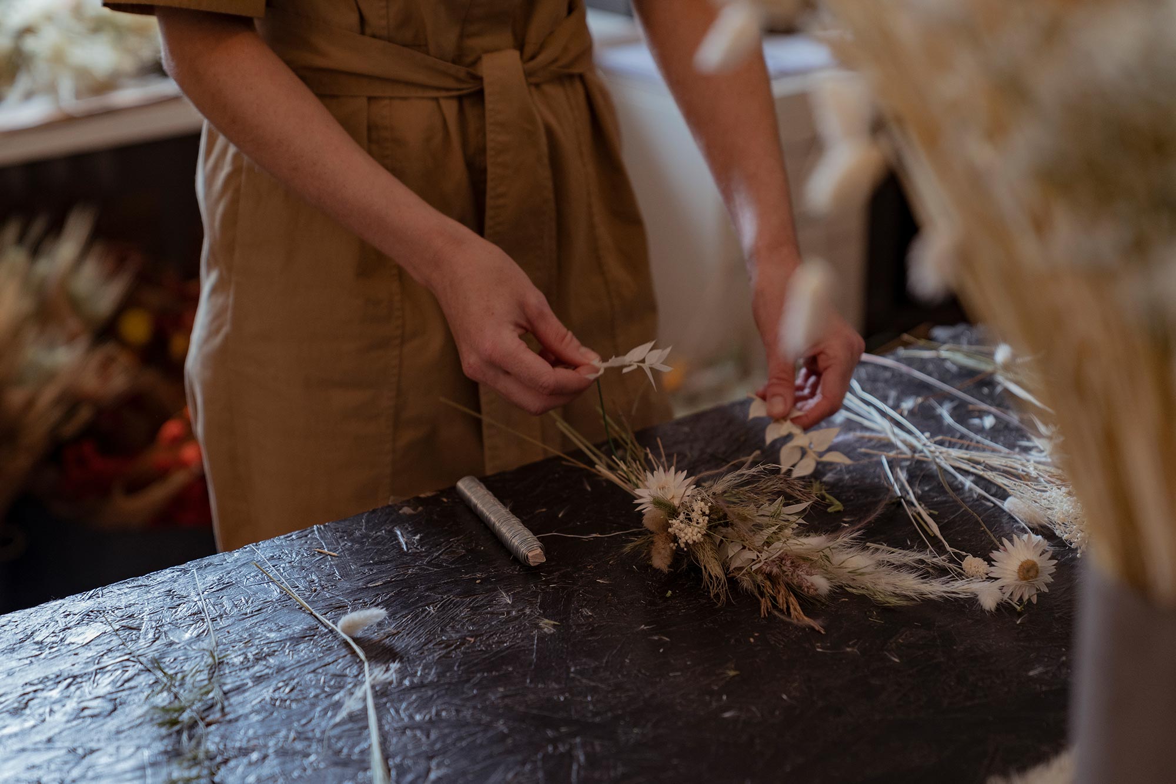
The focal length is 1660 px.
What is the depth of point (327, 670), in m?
1.013
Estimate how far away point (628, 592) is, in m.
1.076
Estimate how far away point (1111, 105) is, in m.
0.713
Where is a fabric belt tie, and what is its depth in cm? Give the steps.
Location: (502, 150)
Opposite edges: (407, 47), (555, 443)
Size in pixels = √((555 − 407)² + (443 − 47)²) = 423 px
Real size ≈ 34.0 cm
Depth = focal length × real size / size in pixels = 1660 × 34.0 / 423 = 133.4 cm
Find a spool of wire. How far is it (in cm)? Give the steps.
Location: (501, 521)
Opposite edges: (460, 479), (541, 563)
Size in pixels = √((541 − 460)² + (563 − 479)²) = 117 px
Real size ≈ 7.9 cm
Depth = focal length × real size / size in pixels = 1660 × 7.9 / 117 = 112.1 cm
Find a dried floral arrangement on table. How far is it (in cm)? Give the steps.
Location: (777, 526)
Opposite edges: (467, 409), (1031, 597)
Size in pixels = √((1031 − 467)² + (597 − 409)²) = 595 px
Real size ≈ 39.0 cm
Depth = focal length × real size / size in pixels = 1660 × 39.0 / 595 = 108.8 cm
